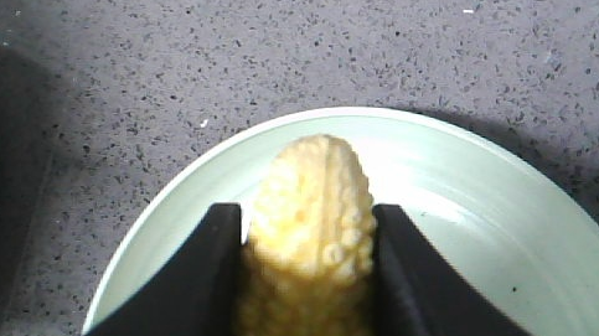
Q: Is the white plate @ column 497, row 218 less than 65 mm away from the gripper tips or not?
A. No
B. Yes
A: A. No
